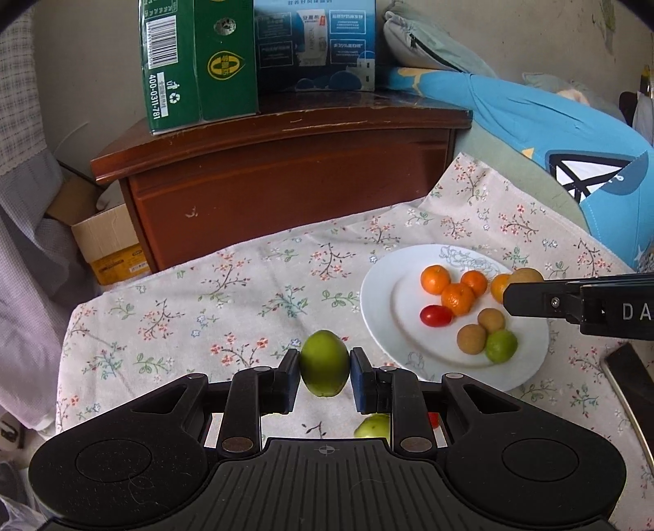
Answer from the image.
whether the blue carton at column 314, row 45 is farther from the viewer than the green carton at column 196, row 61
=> Yes
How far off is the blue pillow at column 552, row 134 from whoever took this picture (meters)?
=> 0.262 m
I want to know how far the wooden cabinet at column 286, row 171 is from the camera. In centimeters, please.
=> 33.8 cm
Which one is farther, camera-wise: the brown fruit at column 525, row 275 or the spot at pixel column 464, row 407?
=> The brown fruit at column 525, row 275
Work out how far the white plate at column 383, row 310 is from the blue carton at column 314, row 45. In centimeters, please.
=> 48.2 cm
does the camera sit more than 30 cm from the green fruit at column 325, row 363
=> No
